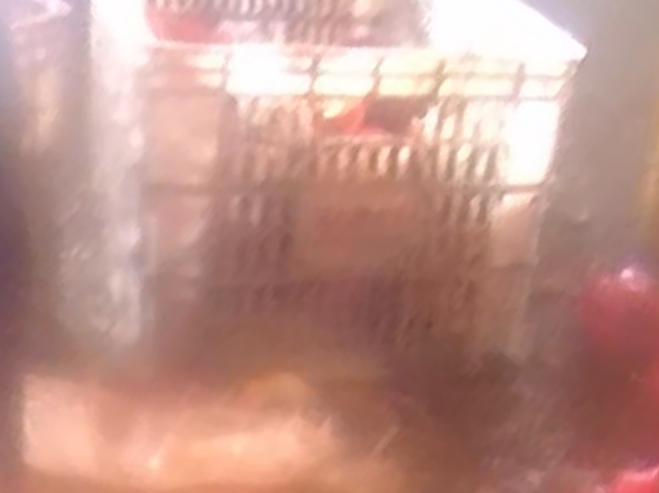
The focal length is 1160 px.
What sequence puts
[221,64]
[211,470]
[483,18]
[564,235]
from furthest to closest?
1. [564,235]
2. [483,18]
3. [221,64]
4. [211,470]

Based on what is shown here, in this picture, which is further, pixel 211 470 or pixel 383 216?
pixel 383 216

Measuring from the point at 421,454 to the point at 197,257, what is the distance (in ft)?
0.76

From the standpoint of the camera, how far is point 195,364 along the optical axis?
0.90 metres

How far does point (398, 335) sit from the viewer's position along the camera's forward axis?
939mm

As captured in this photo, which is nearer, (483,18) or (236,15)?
(483,18)

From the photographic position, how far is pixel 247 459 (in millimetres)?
633

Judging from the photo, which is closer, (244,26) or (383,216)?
(383,216)

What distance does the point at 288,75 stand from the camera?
83.9cm

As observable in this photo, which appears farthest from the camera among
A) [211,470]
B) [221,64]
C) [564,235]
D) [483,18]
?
[564,235]

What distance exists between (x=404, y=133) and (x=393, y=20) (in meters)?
0.36

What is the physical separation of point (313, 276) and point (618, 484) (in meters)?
0.27

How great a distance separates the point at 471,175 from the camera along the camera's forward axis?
89.1 cm

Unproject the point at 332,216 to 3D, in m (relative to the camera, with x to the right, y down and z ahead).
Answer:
(0.002, -0.023, 0.876)

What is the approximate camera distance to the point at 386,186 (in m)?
0.88

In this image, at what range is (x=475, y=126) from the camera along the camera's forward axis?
896mm

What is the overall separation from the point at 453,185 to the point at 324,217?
0.10m

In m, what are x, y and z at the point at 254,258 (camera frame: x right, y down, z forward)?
(-0.057, 0.009, 0.882)

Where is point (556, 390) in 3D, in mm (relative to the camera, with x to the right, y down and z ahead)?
(186, 118, 966)

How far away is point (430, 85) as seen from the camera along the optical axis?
85.2 centimetres

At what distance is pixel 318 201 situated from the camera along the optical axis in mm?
870

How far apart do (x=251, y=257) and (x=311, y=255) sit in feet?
0.15

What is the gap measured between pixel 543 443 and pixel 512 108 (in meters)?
0.26
